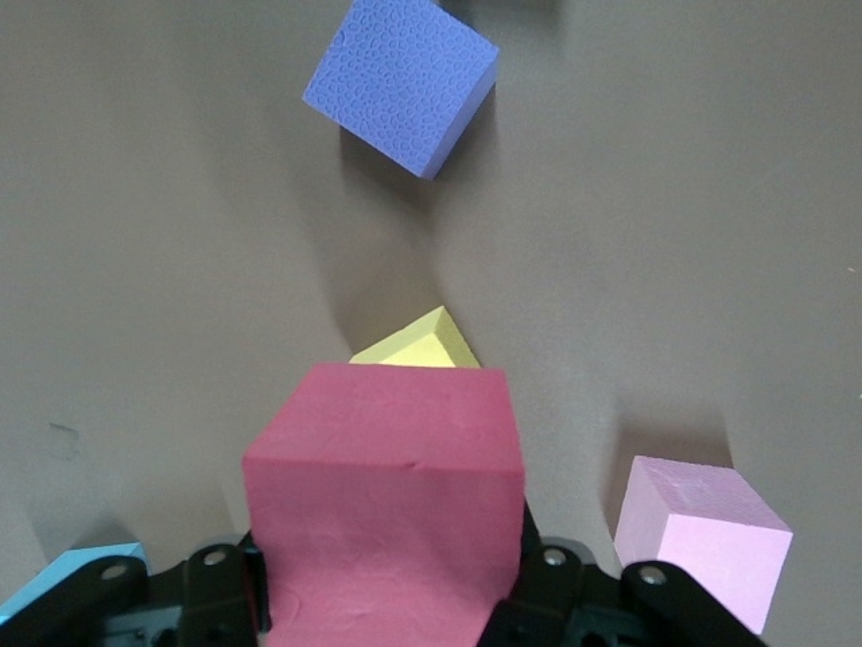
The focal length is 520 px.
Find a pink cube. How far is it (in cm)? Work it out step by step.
Location: (384, 477)
Edges: (249, 505), (523, 505)
Apparent span = 523 − 249 = 274 px
True span ≈ 6.1 cm
Distance = focal length × true span ÷ apparent span = 520 × 6.1 ÷ 274 = 11.6 cm
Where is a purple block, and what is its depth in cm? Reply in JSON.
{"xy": [695, 518], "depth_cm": 25.2}
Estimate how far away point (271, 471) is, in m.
0.114
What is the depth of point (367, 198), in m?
0.287
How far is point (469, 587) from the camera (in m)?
0.118
